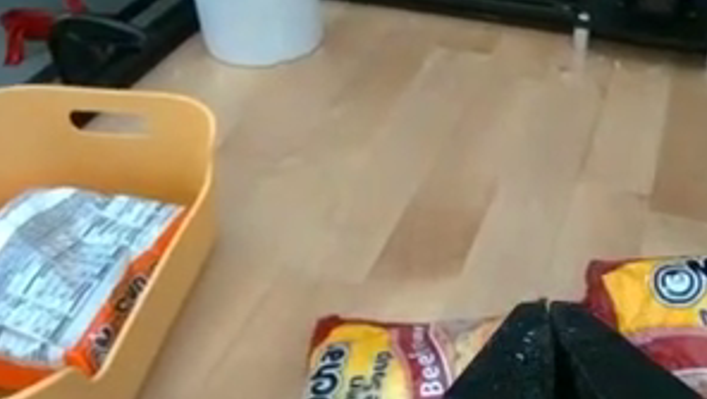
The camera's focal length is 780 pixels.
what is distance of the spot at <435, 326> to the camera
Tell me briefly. Its depth is about 14.1 inches.
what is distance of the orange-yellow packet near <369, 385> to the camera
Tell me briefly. Its depth is about 13.2 inches.
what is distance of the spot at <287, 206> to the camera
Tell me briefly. Its depth is about 19.0 inches.
